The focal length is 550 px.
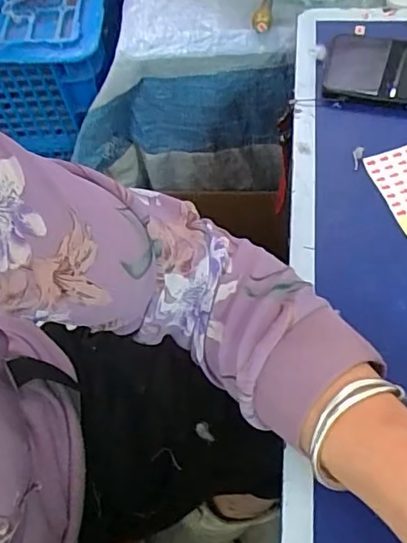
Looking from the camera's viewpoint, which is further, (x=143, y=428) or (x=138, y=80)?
(x=138, y=80)

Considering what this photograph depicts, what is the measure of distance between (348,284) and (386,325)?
0.040m

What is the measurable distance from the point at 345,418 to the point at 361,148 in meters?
0.255

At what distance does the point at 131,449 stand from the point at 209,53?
408mm

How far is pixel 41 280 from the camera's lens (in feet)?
0.934

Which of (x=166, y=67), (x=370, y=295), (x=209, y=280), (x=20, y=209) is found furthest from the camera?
(x=166, y=67)

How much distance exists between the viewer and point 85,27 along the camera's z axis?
61.8 centimetres

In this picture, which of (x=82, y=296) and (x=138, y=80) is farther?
(x=138, y=80)

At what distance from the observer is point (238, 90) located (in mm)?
613

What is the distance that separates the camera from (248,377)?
0.334m

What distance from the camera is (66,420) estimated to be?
47.0 centimetres

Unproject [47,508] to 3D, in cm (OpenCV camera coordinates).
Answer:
(-11.9, 18.1, 43.6)

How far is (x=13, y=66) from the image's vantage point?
2.013 feet

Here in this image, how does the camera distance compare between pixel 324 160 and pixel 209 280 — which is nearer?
pixel 209 280

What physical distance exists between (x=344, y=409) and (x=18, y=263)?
7.32 inches

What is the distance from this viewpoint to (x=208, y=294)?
1.172 ft

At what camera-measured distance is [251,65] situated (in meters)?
0.579

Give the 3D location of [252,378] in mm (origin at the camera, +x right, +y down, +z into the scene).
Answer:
(29, 64, 333)

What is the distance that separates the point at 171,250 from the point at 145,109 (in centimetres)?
36.7

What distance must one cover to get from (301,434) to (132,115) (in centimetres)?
47.5

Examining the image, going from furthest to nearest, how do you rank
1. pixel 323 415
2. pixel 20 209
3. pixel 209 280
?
pixel 209 280, pixel 323 415, pixel 20 209

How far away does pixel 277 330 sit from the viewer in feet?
1.096

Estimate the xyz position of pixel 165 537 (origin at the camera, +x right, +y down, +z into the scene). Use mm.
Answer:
(-55, 393, 838)
